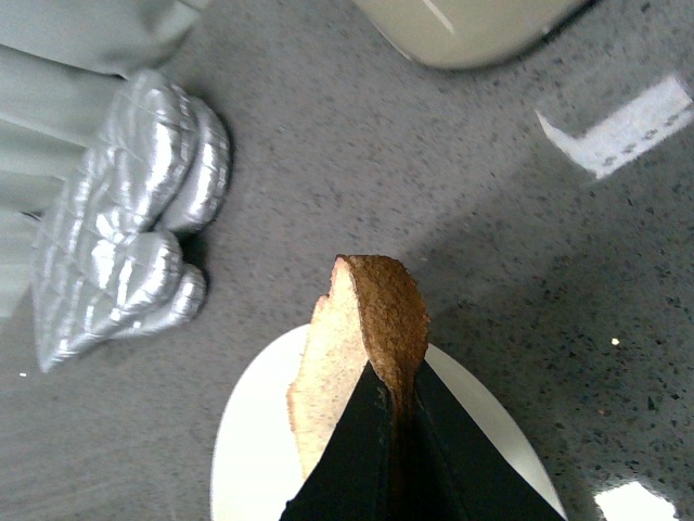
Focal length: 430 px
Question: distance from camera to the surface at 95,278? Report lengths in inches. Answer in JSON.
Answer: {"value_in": 12.5}

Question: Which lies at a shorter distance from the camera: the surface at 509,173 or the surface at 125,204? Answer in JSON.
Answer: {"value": "surface at 509,173"}

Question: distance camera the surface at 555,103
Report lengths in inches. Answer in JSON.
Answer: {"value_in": 6.6}

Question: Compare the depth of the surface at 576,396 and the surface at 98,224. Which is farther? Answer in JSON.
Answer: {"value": "surface at 98,224"}

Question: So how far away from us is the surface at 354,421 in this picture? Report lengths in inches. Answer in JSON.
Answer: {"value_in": 2.9}

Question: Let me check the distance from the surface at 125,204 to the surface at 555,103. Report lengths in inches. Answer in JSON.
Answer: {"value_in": 10.6}

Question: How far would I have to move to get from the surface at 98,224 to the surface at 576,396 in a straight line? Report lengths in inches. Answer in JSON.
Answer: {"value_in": 12.5}

